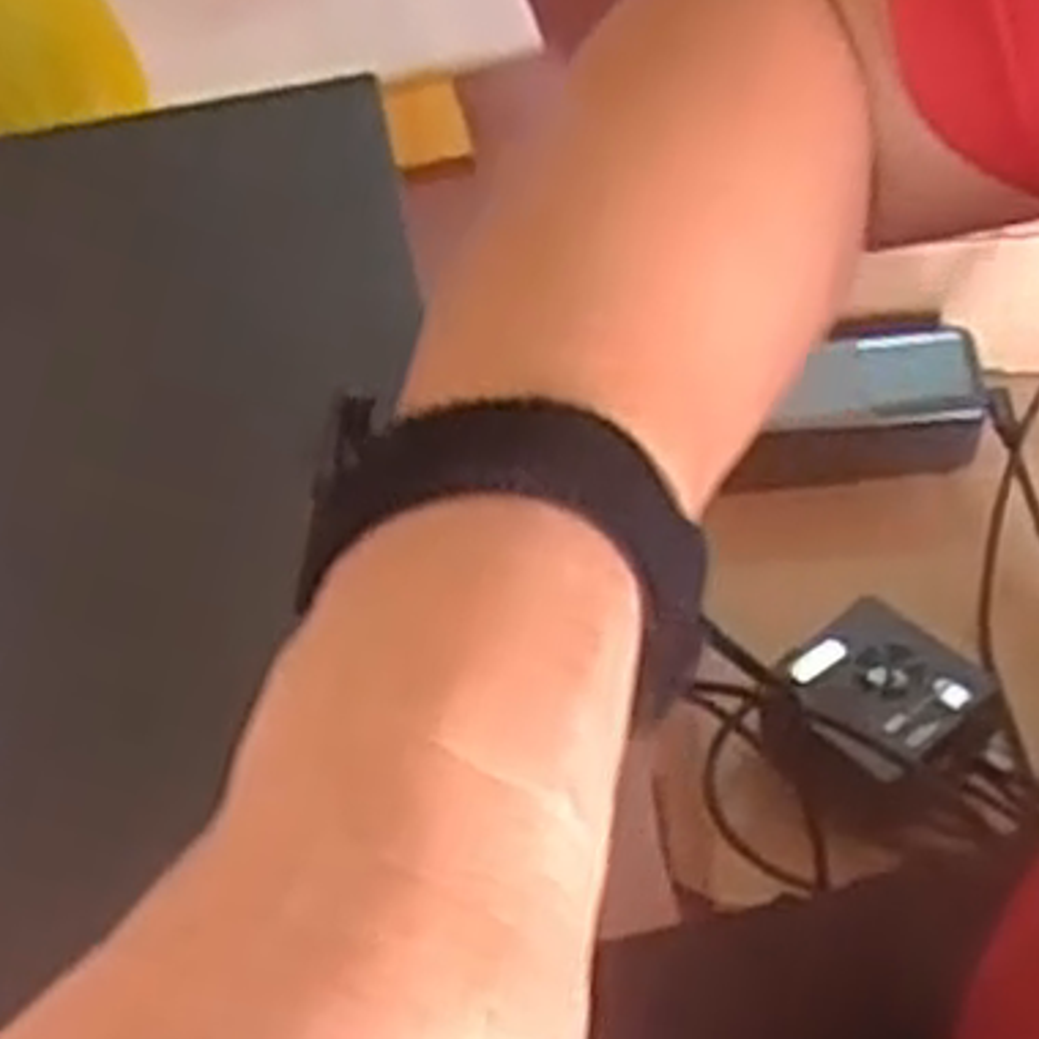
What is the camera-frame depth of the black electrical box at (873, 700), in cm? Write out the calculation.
Opposite edges: (814, 634), (970, 758)
True size parallel to the image plane: about 8.6 cm
Size in the image = sqrt((970 - 814)^2 + (758 - 634)^2) = 199 px
Focal length: about 1900 px
Depth = focal length * true size / size in the image = 1900 * 8.6 / 199 = 82.1 cm
